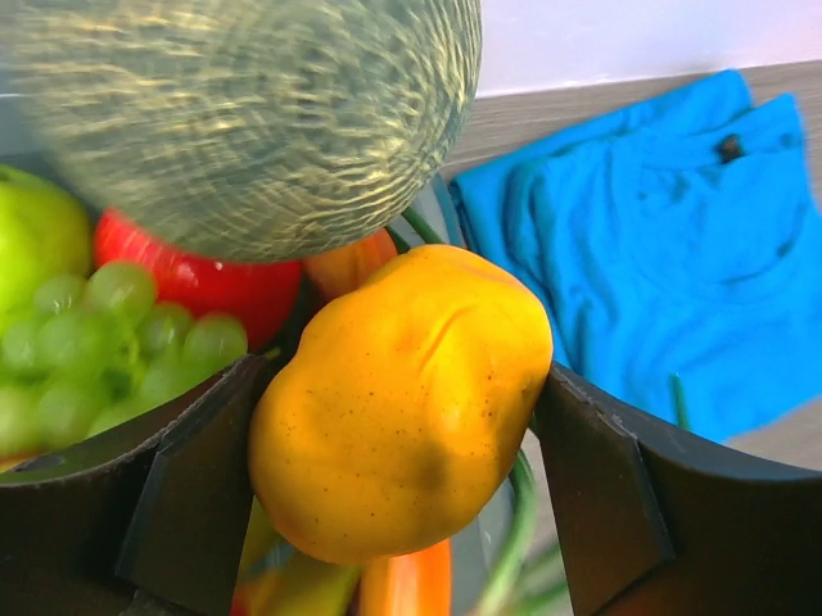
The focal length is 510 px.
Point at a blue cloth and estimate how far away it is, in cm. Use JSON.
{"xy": [669, 259], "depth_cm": 29.5}
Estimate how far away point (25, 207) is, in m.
0.17
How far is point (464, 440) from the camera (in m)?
0.11
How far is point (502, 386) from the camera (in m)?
0.12
